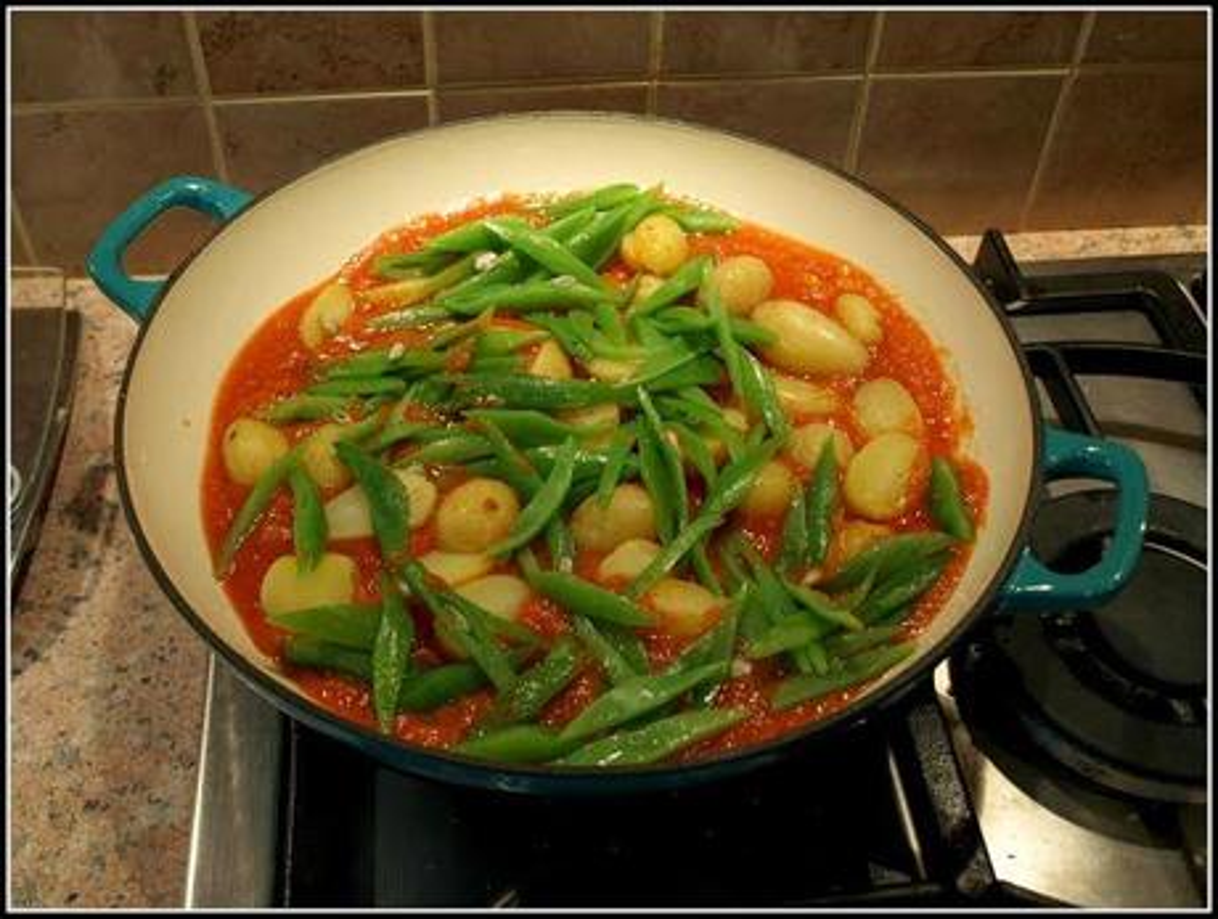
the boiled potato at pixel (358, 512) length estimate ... 3.8 cm
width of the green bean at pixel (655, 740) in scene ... 1.1 cm
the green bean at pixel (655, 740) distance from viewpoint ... 58.7 cm
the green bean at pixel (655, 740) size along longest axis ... 5.9 cm
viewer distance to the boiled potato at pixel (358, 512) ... 64.5 cm
